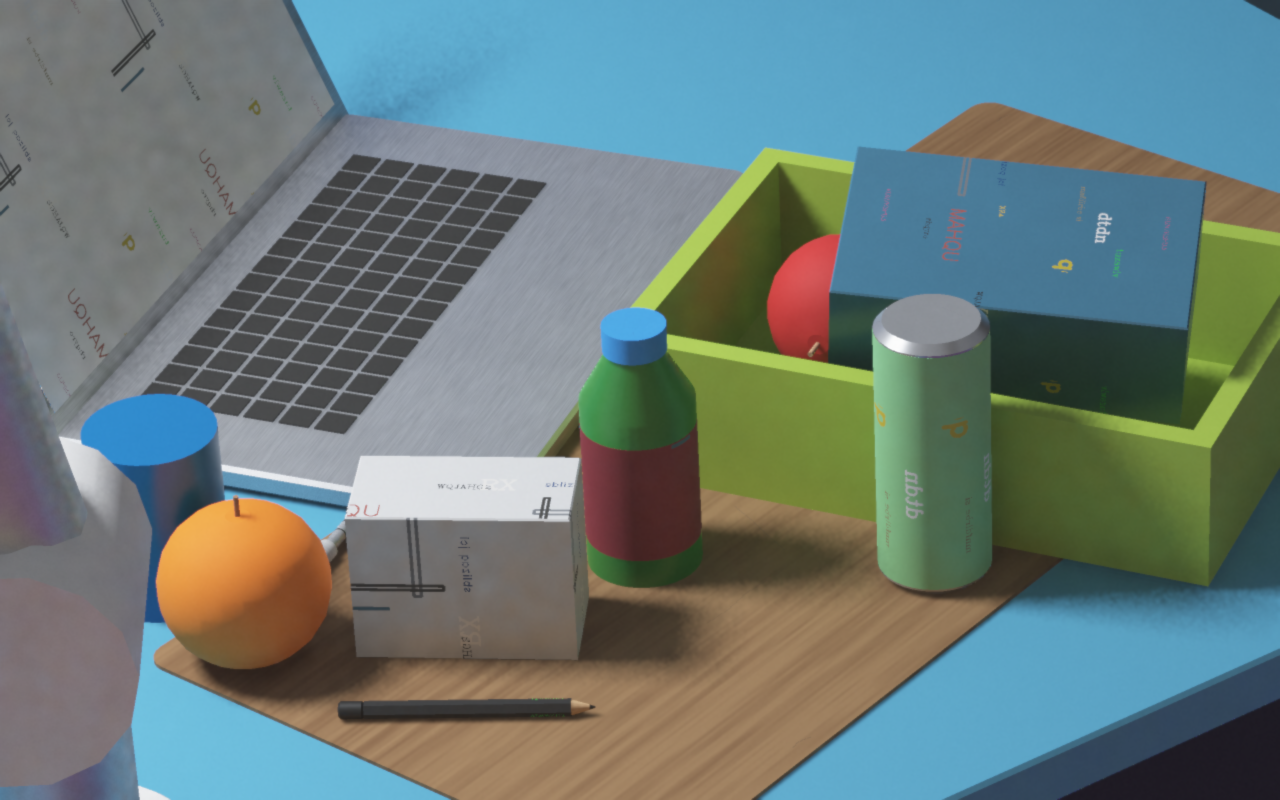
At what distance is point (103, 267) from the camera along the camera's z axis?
8.265 feet

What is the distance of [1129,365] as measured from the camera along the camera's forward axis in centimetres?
234.4

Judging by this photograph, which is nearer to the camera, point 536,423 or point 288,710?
point 288,710

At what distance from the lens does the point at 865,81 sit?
9.093 feet

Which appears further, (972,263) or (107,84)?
(107,84)

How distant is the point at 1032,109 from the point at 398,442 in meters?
0.477

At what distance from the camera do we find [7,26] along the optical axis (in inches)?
98.14

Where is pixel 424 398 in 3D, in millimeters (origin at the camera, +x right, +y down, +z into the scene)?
(-106, -1, 2475)

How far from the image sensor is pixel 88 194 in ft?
8.271

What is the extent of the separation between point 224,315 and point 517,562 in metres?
0.343

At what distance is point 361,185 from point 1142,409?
50.1cm

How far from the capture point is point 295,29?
2709mm

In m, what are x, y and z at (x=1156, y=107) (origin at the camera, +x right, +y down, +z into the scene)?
(0.280, -0.158, 2.731)

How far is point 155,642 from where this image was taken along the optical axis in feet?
7.630

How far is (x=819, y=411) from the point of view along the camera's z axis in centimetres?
236.4

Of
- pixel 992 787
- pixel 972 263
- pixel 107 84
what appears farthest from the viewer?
pixel 107 84

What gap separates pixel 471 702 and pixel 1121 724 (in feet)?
0.950

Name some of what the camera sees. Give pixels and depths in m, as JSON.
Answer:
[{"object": "can", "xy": [933, 443], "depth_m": 2.281}, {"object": "laptop", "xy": [303, 245], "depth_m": 2.610}]
